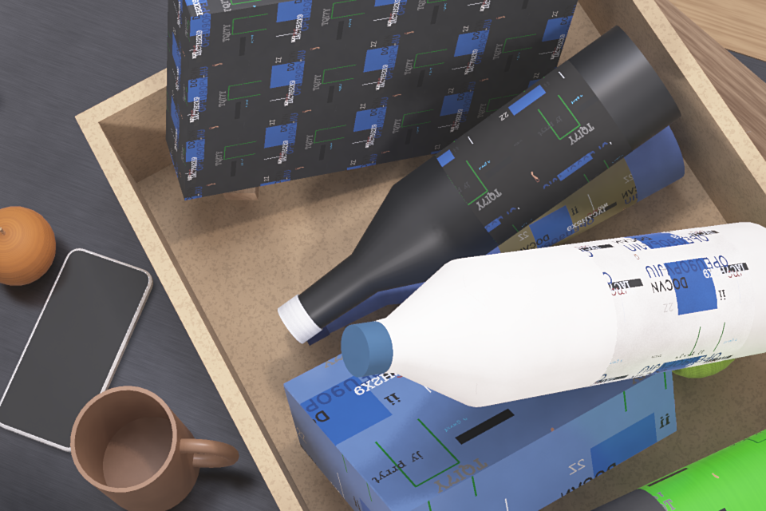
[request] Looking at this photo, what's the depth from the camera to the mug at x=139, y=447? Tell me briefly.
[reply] Maybe 122.1 cm.
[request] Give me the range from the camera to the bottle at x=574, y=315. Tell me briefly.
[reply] Somewhere near 96.1 cm.
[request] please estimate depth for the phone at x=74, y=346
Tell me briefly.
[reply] Roughly 124.7 cm.
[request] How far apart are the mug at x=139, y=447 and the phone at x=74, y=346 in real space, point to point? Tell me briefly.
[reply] Looks like 9.4 cm.
